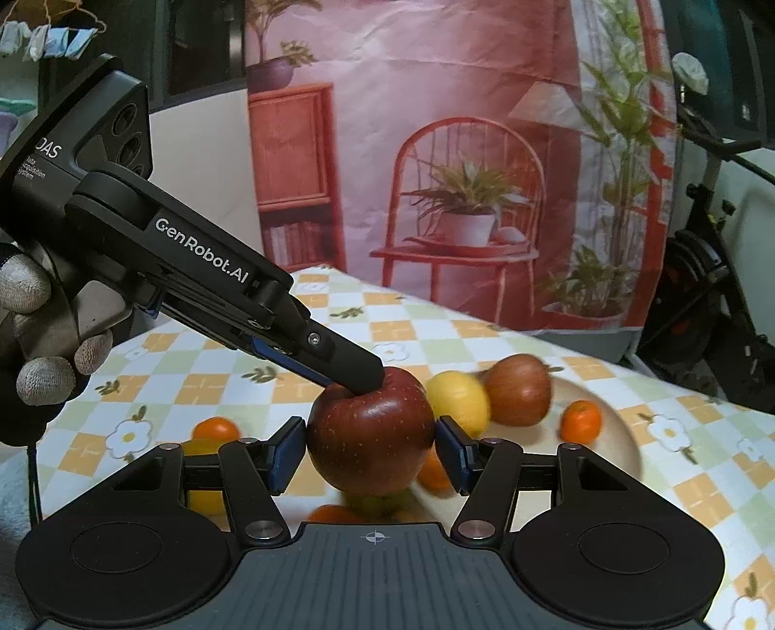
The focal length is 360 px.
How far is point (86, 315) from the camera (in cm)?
11.1
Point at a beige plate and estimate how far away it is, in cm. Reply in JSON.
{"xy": [614, 443], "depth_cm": 24.4}
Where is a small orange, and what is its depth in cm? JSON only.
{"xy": [582, 418], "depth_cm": 25.2}
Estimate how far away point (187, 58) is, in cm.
93.9
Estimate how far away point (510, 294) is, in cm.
96.6
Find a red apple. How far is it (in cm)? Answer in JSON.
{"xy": [369, 445], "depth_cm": 12.8}
